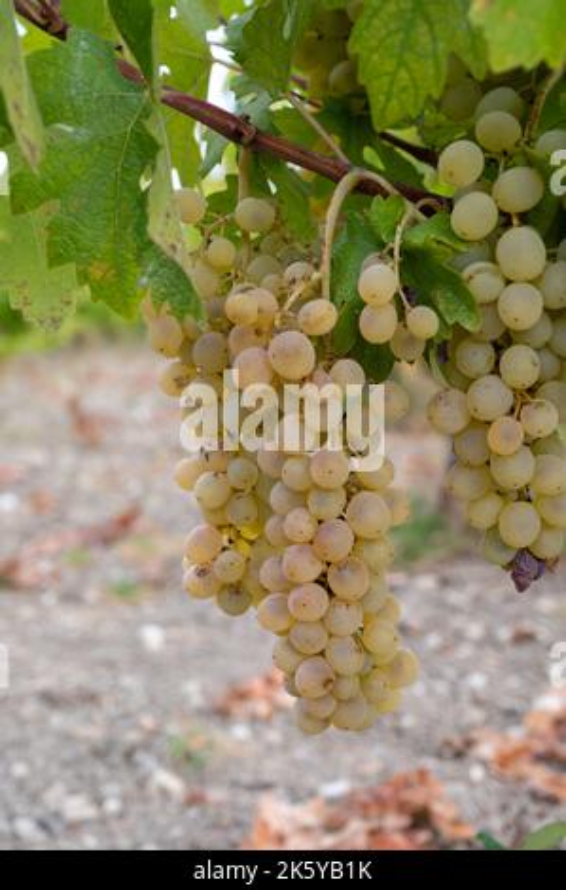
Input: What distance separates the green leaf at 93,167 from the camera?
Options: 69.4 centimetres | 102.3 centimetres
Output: 69.4 centimetres
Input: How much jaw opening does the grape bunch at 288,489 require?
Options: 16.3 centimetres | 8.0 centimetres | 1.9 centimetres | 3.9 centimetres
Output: 8.0 centimetres
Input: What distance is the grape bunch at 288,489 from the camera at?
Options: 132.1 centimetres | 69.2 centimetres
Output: 69.2 centimetres
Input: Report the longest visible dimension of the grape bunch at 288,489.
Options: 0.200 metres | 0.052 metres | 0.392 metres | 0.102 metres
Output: 0.200 metres
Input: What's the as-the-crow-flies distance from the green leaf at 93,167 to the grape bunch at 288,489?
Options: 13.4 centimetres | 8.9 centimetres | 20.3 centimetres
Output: 13.4 centimetres
